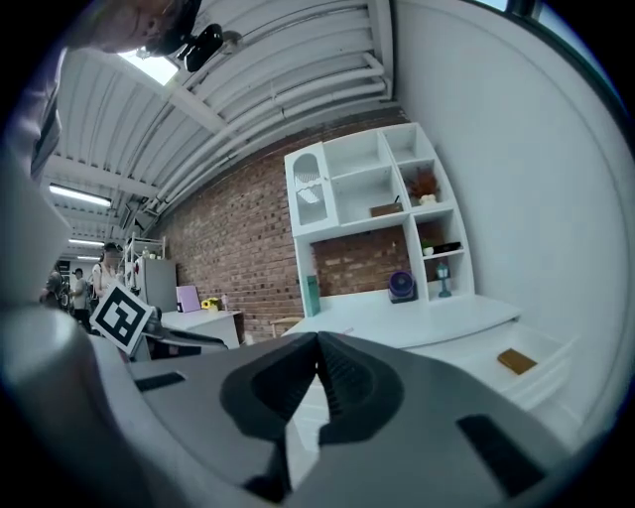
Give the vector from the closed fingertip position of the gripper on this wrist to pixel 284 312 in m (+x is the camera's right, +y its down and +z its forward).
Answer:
(-0.286, 0.449, 1.151)

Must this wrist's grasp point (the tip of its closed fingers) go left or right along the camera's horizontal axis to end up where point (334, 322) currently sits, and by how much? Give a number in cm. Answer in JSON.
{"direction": "right", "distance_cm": 9.5}

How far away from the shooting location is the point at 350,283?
1112mm

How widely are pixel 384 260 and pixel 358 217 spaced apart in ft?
1.209

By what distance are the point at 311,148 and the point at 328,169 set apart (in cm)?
23.8

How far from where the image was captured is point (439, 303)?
2.092ft

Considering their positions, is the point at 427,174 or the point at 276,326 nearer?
the point at 427,174

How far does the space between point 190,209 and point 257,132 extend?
1641 mm

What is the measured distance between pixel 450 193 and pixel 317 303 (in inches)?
42.28

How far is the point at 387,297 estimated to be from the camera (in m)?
0.949

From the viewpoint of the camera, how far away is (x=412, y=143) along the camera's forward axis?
0.882 metres

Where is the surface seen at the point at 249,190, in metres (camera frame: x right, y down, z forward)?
(-0.758, -0.732, 1.510)

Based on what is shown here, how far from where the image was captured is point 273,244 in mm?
1345

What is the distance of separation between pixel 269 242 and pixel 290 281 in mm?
416

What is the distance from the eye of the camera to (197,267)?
5.627 ft

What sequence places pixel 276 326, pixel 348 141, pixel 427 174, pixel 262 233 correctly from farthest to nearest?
pixel 262 233 → pixel 276 326 → pixel 348 141 → pixel 427 174

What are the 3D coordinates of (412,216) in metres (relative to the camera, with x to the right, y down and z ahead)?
(0.522, -0.212, 0.728)

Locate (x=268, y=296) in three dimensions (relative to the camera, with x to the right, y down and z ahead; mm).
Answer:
(-452, 378, 1318)

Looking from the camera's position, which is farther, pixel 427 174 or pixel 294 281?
pixel 294 281

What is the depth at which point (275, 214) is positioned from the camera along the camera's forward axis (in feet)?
4.476

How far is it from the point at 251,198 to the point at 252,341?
150.6cm

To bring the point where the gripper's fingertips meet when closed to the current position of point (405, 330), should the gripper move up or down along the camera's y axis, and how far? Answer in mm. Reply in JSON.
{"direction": "down", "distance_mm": 227}

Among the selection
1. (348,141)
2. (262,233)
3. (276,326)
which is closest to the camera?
(348,141)

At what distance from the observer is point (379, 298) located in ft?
3.169

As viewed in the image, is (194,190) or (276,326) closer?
(276,326)

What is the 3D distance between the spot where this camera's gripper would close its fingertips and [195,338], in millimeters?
229

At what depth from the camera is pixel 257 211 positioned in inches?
56.60
